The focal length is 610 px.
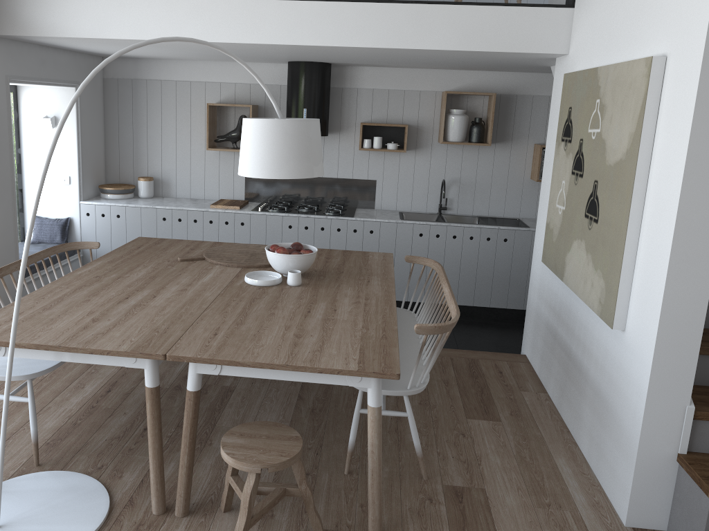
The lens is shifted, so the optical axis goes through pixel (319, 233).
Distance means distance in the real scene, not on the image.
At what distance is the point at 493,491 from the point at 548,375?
1.30m

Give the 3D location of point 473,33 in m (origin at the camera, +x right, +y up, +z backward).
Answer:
(1.01, 1.31, -4.01)

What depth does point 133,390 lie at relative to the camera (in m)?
3.74

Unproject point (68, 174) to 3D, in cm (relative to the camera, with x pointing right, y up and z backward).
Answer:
(-241, 56, -590)

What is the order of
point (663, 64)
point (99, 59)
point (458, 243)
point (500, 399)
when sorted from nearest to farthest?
point (663, 64) < point (500, 399) < point (458, 243) < point (99, 59)

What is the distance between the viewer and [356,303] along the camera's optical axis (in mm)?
3198

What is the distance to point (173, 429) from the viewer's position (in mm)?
3314

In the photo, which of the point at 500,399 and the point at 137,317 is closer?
the point at 137,317

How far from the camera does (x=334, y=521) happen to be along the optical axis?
2.63 metres

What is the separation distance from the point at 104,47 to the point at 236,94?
1461 mm

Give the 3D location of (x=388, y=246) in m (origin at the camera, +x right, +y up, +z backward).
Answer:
(0.64, -0.13, -5.70)

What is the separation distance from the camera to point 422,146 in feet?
19.8

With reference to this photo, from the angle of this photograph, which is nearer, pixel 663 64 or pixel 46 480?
pixel 663 64

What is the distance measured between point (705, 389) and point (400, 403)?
63.2 inches

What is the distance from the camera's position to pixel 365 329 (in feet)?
9.26

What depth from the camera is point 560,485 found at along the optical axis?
2.97m

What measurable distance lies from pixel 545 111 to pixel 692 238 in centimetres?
371

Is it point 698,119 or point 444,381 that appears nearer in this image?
point 698,119

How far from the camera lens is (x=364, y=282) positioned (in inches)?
141

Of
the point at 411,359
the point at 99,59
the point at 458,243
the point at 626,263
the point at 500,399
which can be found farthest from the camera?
the point at 99,59

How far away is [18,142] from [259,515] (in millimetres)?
4824

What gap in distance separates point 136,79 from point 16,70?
5.08 ft

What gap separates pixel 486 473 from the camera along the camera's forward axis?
3037 mm
